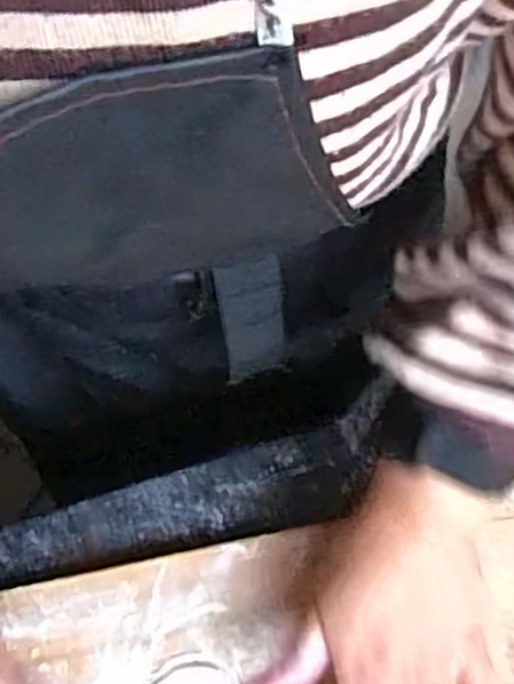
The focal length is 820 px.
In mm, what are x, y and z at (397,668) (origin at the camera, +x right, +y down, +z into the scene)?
(67, 154, 397)

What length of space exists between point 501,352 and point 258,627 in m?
0.212

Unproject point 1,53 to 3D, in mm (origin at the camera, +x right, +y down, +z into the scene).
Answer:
(-58, -66, 186)

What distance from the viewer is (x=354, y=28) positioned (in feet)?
0.625

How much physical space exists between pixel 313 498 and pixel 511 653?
132mm

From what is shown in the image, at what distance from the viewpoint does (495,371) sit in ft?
1.077

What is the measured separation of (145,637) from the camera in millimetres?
449

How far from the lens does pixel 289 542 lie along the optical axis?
46.1 centimetres

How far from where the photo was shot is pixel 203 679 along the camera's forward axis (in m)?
0.444

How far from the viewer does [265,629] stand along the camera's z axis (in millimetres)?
447

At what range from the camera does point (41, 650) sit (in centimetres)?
45.1

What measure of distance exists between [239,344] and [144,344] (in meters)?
0.121

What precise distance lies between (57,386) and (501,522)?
32.5cm

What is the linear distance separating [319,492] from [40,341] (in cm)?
20.0

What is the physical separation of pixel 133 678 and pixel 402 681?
0.142 m

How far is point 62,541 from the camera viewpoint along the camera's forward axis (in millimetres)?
487

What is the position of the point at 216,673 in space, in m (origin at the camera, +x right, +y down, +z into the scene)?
(-0.021, 0.173, 0.444)

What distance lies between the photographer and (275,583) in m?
0.454
